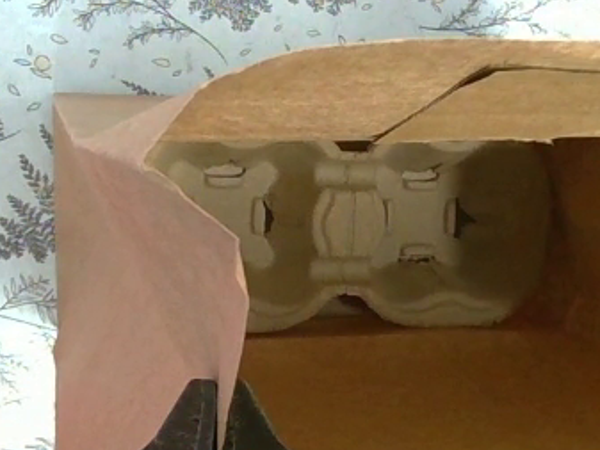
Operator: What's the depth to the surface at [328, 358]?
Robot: 35 cm.
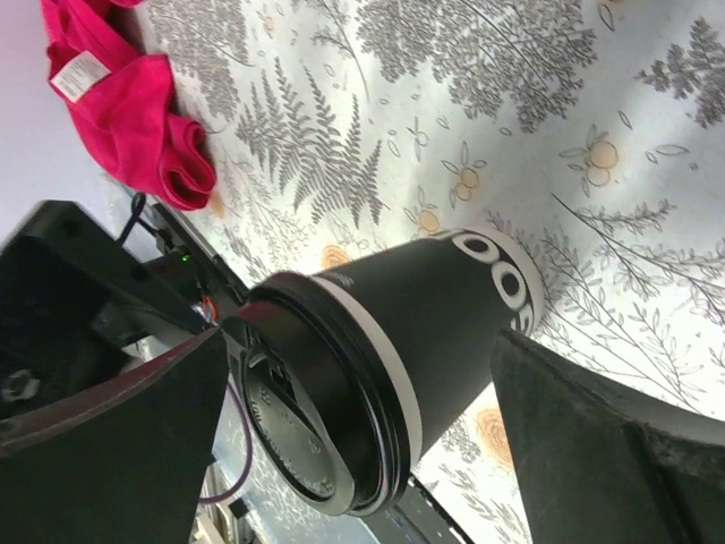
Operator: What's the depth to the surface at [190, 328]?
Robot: 22 cm.
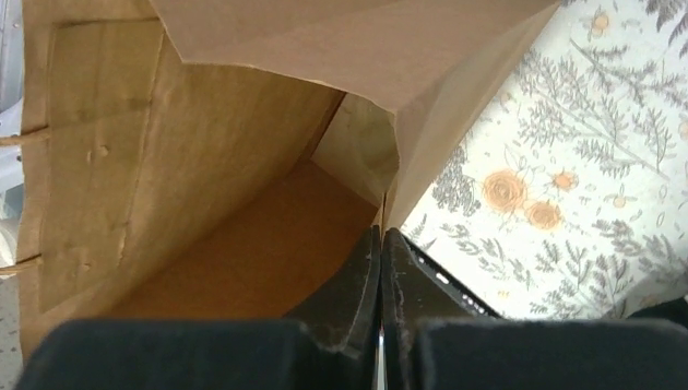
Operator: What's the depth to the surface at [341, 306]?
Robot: 8 cm.
